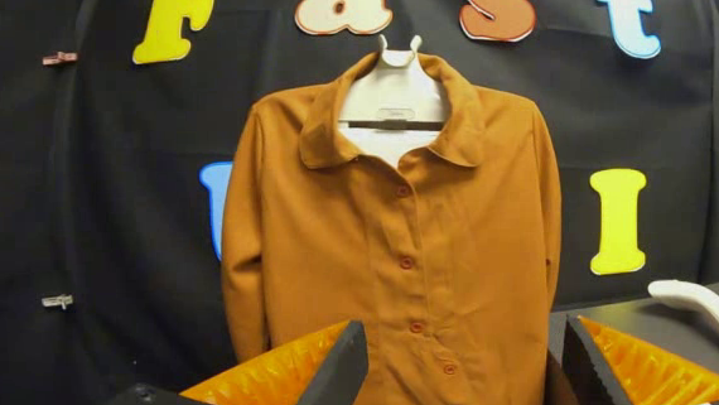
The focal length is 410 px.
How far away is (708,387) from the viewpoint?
7.1 centimetres

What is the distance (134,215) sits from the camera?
0.952 m

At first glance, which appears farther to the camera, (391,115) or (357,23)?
(357,23)

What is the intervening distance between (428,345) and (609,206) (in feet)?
2.343

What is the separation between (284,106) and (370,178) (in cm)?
16.5

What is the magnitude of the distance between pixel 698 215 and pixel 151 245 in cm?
148.8

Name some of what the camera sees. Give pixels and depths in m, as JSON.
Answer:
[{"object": "rust-orange buttoned shirt", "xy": [397, 256], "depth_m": 0.499}]

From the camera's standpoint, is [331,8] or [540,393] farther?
[331,8]

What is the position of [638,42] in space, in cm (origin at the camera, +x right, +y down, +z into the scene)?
(73.5, -49.5, 84.7)

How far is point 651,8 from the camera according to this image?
0.846 m

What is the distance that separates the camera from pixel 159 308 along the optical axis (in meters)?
0.966

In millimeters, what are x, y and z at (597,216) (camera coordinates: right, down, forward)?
(588, 53, 915)

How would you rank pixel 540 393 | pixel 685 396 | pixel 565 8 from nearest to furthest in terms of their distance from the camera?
1. pixel 685 396
2. pixel 540 393
3. pixel 565 8

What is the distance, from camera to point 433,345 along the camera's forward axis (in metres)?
0.490

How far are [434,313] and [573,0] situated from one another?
97.4 centimetres

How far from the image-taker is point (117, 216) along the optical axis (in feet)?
3.128

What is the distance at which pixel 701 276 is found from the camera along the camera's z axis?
906 mm

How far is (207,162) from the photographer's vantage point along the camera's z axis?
0.942m
